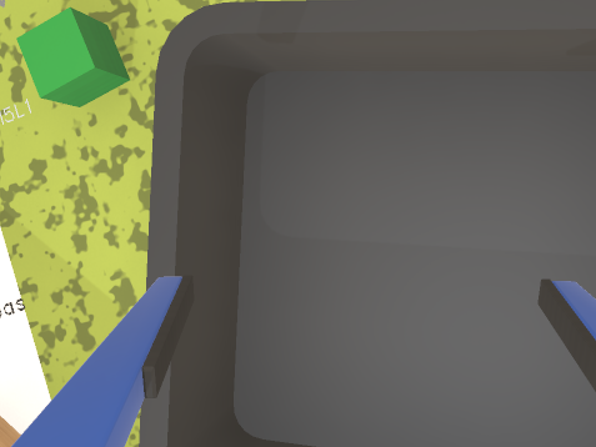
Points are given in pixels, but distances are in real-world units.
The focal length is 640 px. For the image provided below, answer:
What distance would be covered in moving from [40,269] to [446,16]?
0.166 m

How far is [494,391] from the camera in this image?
190 mm

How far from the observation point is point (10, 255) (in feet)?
0.772

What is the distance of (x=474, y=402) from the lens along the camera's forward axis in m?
0.191

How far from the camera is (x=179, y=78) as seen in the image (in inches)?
6.36

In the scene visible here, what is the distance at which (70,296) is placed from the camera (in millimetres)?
229

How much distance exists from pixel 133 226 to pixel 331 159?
0.074 m

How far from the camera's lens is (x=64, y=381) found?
0.231 m

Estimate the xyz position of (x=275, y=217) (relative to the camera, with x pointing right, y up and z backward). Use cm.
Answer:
(-0.7, 0.2, -20.5)

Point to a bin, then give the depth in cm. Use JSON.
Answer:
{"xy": [440, 225], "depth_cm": 19.2}

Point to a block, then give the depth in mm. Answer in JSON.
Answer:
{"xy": [73, 59], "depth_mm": 202}

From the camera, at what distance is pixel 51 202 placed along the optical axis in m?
0.230

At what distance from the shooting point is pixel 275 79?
204 millimetres

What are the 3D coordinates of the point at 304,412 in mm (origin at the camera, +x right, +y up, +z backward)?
(2, -60, -205)
